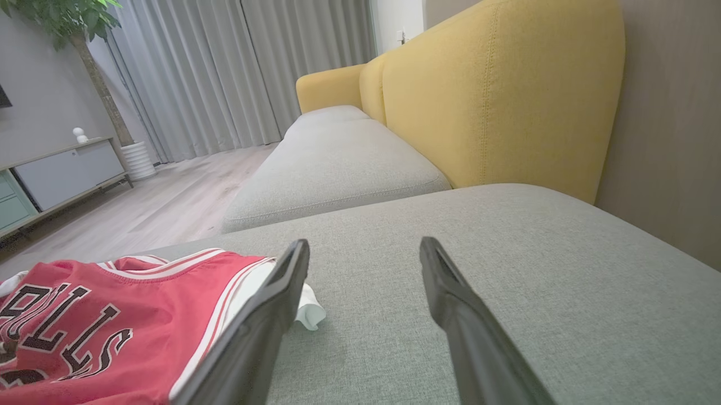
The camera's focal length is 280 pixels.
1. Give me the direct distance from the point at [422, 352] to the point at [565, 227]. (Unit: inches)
9.7 in
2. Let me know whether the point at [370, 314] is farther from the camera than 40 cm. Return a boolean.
false
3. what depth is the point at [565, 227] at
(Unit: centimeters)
32.4 cm
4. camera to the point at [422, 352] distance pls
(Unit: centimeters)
20.5 cm
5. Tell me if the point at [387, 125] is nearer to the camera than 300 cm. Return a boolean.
true
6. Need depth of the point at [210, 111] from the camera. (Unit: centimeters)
334.3 cm
